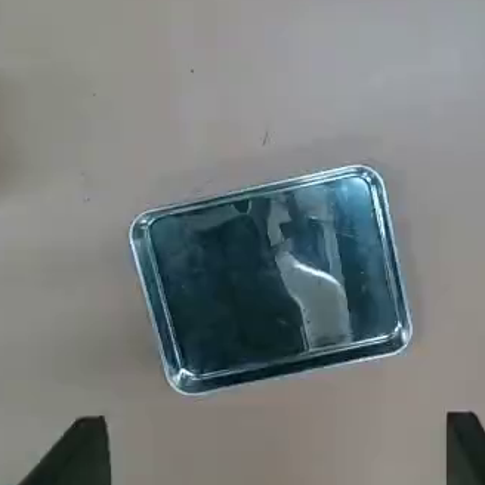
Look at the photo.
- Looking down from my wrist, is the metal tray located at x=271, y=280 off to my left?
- yes
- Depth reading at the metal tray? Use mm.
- ~601 mm
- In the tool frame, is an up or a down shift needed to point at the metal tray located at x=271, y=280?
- down
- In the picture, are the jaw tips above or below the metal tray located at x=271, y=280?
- below
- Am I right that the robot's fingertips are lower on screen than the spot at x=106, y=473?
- no
